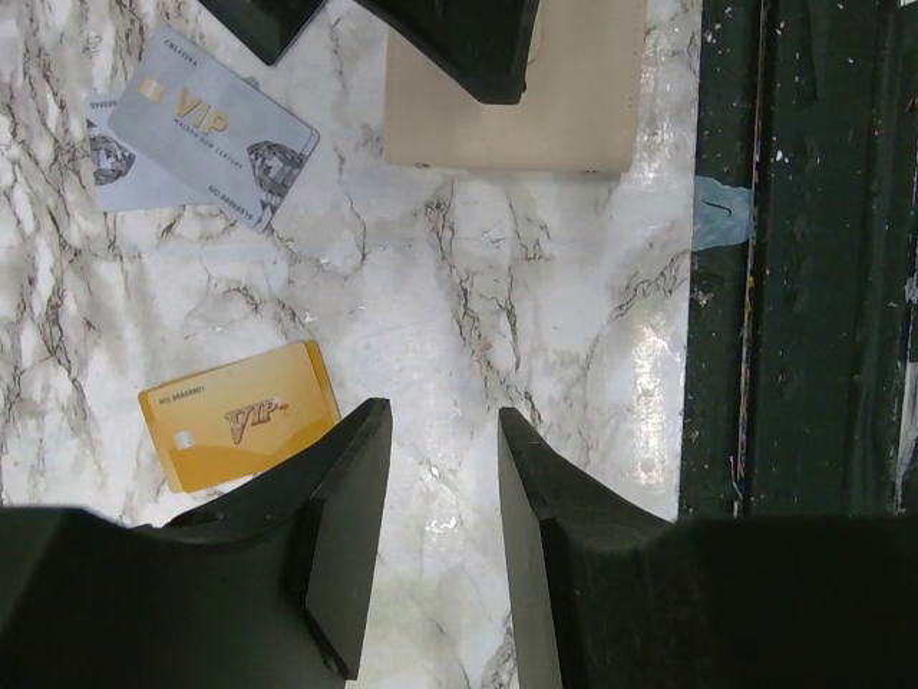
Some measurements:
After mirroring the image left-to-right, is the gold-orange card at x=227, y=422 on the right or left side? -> Right
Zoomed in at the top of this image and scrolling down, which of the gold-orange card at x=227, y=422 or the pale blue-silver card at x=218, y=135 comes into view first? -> The pale blue-silver card
